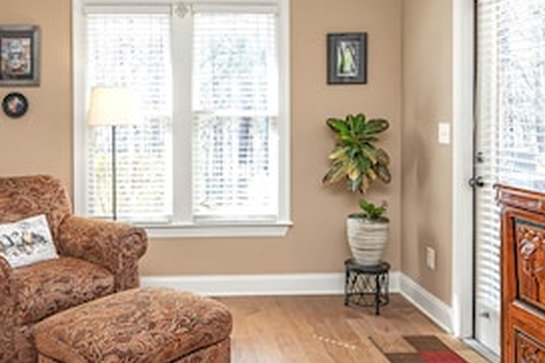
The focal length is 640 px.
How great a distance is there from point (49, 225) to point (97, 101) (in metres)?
0.86

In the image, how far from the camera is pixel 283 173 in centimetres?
477

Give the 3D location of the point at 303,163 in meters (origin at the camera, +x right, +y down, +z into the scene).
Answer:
(0.22, -0.13, 4.79)

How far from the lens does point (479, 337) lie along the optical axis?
3.95 meters

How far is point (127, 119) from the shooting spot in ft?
13.4

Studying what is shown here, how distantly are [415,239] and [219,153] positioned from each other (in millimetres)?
1534

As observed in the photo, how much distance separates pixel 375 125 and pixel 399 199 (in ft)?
2.07

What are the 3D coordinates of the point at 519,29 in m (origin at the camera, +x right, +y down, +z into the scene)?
(1.26, -0.79, 3.43)

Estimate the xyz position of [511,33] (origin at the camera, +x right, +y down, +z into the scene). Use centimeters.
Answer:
(125, -79, 351)

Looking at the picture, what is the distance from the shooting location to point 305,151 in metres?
4.78

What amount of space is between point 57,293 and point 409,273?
2621 mm

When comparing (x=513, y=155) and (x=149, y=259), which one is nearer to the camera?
(x=513, y=155)

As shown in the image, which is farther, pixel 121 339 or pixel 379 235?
pixel 379 235

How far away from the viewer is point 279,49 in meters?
4.73

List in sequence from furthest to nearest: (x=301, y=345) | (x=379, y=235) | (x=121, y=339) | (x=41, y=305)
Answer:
1. (x=379, y=235)
2. (x=301, y=345)
3. (x=41, y=305)
4. (x=121, y=339)

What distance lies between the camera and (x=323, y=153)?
4811 mm

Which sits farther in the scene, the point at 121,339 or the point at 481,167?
the point at 481,167

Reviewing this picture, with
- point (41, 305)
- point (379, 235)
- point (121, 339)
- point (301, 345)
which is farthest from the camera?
point (379, 235)

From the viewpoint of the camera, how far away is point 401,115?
4.85 m

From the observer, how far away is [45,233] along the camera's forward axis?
3714 millimetres

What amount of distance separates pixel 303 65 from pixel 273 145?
0.63 metres

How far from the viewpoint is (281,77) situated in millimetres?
4726

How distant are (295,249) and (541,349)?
9.26ft
